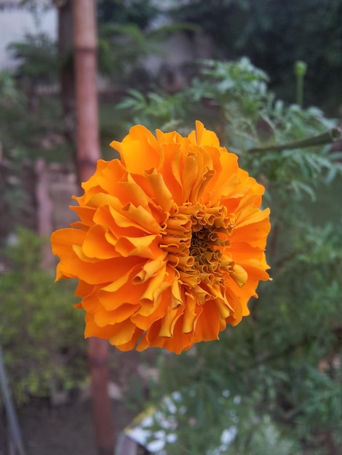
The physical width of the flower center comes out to 0.9 inches.
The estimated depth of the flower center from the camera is 7.9 inches.
